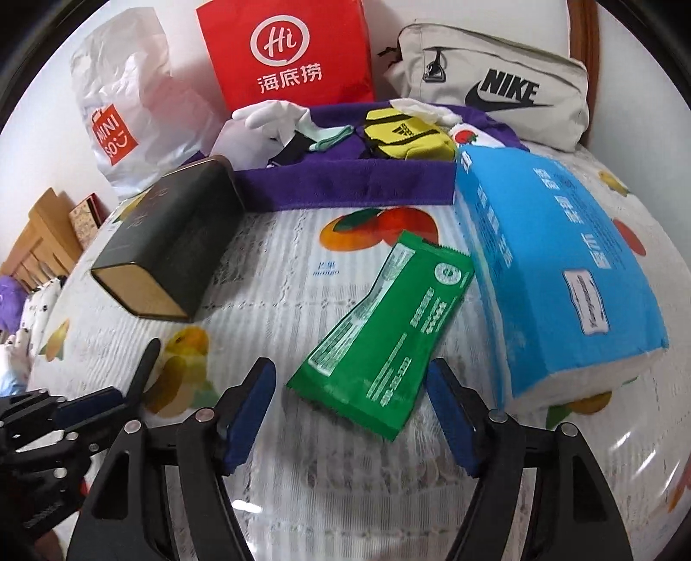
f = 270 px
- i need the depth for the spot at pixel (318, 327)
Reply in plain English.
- 14.4 centimeters, roughly.
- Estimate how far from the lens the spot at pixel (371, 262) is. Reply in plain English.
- The depth is 16.9 centimeters.
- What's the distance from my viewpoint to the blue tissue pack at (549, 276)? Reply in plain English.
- That's 7.8 centimeters.
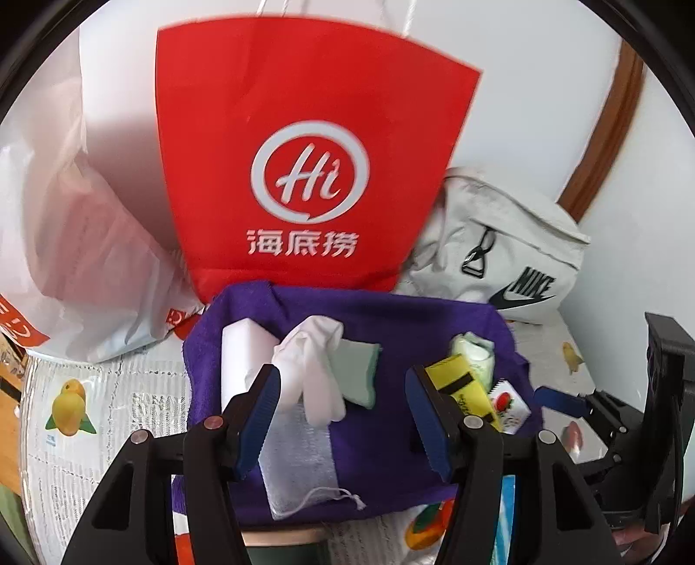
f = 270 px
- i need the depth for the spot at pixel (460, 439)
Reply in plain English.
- 7.0 centimeters, roughly.
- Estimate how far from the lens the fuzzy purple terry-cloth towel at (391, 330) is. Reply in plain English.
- The depth is 29.7 centimeters.
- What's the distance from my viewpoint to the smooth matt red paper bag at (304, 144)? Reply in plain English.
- That's 15.6 centimeters.
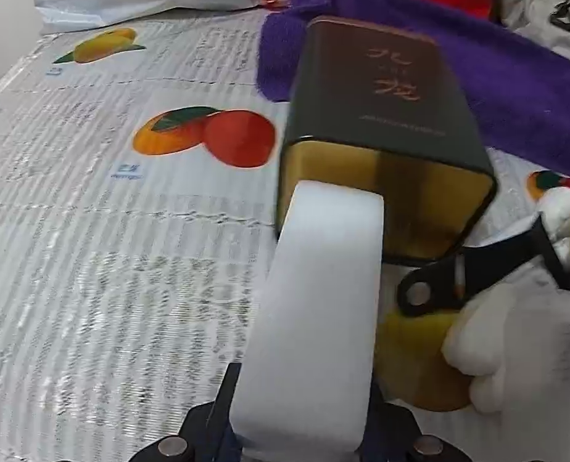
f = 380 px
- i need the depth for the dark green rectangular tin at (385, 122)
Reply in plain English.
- 12.5 centimeters, roughly.
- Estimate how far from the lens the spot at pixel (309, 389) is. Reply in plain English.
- The depth is 7.7 centimeters.
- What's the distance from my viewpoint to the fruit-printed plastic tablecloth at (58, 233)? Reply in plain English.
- That's 16.3 centimeters.
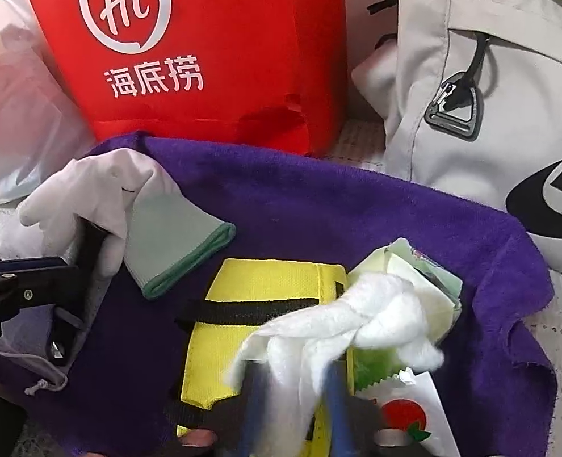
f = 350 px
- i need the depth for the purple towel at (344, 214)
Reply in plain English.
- 21.9 centimeters, roughly.
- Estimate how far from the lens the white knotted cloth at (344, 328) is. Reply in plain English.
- The depth is 12.0 centimeters.
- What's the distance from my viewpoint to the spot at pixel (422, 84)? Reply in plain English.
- That's 18.9 centimeters.
